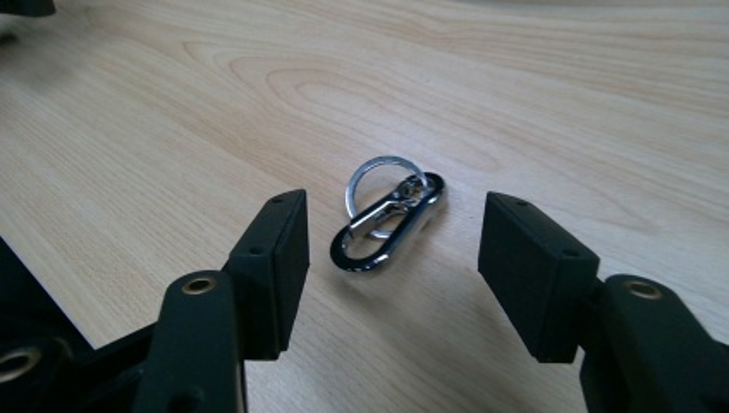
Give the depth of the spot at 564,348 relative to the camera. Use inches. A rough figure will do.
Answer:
Looks like 3 in.
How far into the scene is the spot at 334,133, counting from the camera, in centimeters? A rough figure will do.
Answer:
Roughly 16 cm.
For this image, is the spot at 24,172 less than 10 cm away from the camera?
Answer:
no
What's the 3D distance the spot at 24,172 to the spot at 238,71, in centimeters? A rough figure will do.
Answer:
About 13 cm, straight-line.
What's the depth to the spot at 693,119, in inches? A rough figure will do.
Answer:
Its depth is about 5 in.
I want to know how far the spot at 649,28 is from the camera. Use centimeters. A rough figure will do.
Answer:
The camera is 15 cm from the spot at 649,28.
